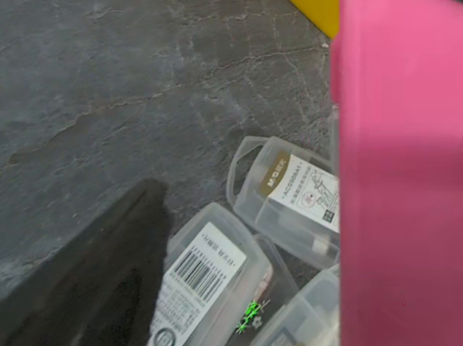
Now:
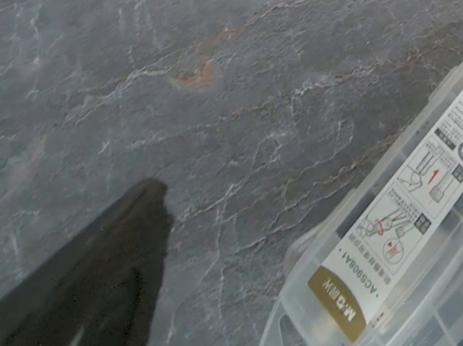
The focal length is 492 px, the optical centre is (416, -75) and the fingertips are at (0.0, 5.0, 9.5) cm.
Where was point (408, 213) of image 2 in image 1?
out of view
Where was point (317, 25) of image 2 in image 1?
[10, 201]
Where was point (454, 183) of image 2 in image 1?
out of view
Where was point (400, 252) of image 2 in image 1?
out of view
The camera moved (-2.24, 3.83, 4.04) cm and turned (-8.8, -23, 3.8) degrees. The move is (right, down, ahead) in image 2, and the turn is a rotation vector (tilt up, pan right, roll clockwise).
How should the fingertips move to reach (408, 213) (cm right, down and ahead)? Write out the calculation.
Match in image 1: out of view, so can't triangulate
Estimated depth: about 17.7 cm
Right of the camera: about -0.3 cm
Down from the camera: about 9.8 cm
Offset = (right, down, depth) - fingertips = (-0.3, 9.8, 17.7) - (0.0, 5.0, 9.5) = (-0.3, 4.8, 8.2) cm
If I closed now, would that point be between the fingertips? no
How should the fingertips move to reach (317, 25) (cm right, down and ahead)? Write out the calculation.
Match in image 1: (10, 201)
Lens distortion: small, but non-square pixels can throw off triangulation
Estimated depth: about 25.6 cm
Right of the camera: about -5.1 cm
Down from the camera: about 4.9 cm
Offset = (right, down, depth) - fingertips = (-5.1, 4.9, 25.6) - (0.0, 5.0, 9.5) = (-5.1, -0.1, 16.1) cm
If I closed now, would that point be between the fingertips? no
